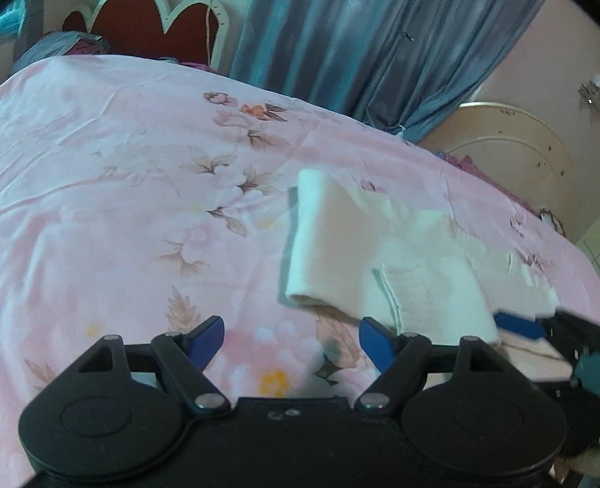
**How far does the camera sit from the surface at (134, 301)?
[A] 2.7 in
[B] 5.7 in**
B

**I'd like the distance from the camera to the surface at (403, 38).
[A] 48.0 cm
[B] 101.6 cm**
B

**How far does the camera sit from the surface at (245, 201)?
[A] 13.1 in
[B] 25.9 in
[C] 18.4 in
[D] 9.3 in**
D

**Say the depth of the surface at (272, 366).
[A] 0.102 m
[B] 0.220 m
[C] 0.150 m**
C

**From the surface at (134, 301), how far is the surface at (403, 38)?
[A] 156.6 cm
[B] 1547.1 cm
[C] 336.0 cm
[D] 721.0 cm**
A

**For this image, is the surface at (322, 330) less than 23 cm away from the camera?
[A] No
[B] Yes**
B

